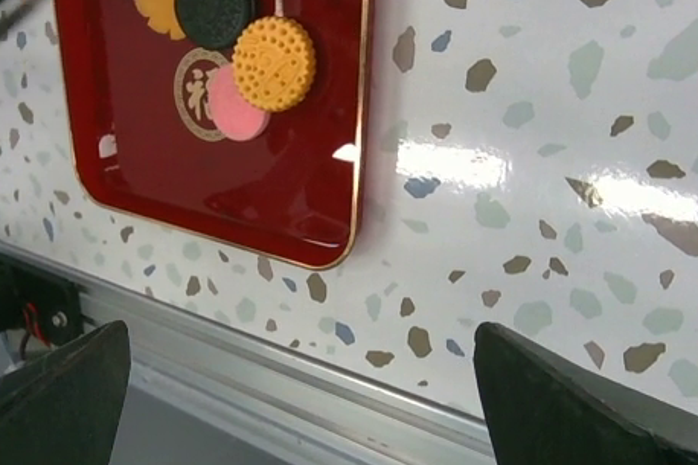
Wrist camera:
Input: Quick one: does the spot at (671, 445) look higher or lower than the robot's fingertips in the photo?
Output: Lower.
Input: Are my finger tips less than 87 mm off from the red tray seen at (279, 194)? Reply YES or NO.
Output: NO.
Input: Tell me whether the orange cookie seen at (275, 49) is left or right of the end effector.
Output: Left.
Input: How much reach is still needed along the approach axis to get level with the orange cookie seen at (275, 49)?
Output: 202 mm.
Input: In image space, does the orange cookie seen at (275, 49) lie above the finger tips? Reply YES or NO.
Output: YES.
